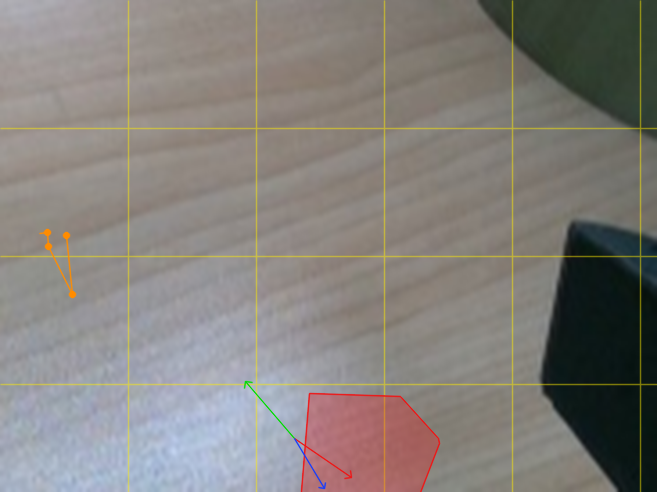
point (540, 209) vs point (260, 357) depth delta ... 4.5 centimeters
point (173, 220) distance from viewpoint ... 16.9 centimeters
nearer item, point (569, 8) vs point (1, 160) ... point (1, 160)
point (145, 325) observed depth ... 15.2 centimeters
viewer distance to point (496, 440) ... 15.9 centimeters
